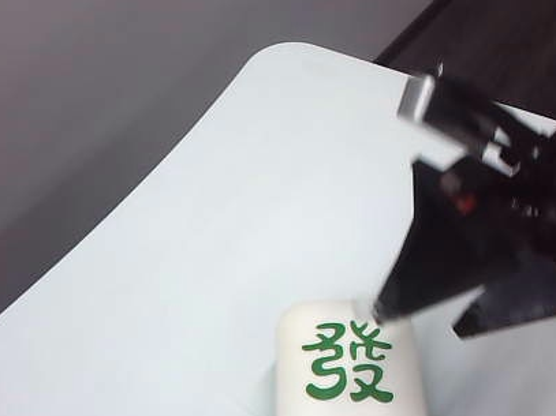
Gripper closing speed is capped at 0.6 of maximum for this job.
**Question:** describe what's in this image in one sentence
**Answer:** A white tile with a green Chinese character sits on a white surface, with a blurry black gripper reaching in from the right.

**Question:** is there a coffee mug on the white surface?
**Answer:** No, there's no coffee mug on it.

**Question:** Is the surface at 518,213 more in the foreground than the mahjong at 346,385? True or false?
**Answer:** True.

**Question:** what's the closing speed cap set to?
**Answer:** It's capped at 0.6 of maximum.

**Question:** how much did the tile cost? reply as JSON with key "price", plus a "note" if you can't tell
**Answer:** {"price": null, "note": "can't tell the price from a photo"}

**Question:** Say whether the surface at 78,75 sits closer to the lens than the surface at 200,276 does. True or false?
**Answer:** False.

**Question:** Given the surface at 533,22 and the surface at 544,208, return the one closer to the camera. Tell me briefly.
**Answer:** the surface at 544,208

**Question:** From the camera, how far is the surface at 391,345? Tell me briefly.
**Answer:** Looks like 0.367 m.

